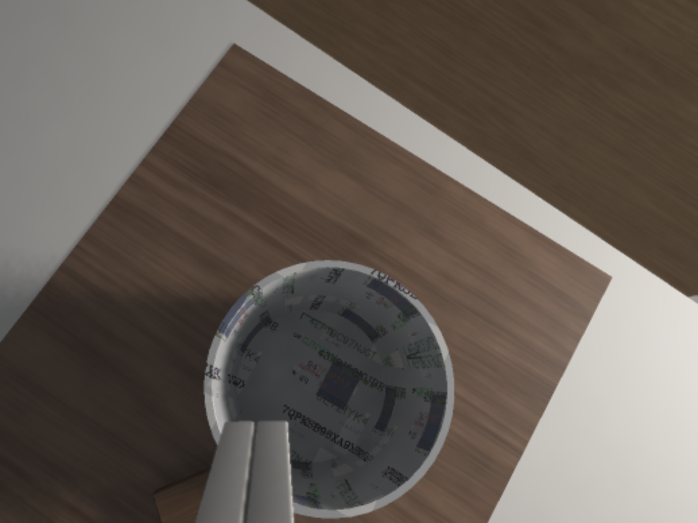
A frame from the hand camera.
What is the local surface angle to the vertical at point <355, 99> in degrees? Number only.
90

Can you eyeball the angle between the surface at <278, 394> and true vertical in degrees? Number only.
90

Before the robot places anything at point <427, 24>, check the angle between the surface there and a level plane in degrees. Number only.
90

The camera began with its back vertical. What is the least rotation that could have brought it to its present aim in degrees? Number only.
74

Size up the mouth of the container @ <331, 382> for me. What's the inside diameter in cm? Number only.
12.2

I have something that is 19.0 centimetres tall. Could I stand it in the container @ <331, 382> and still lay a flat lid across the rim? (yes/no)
no

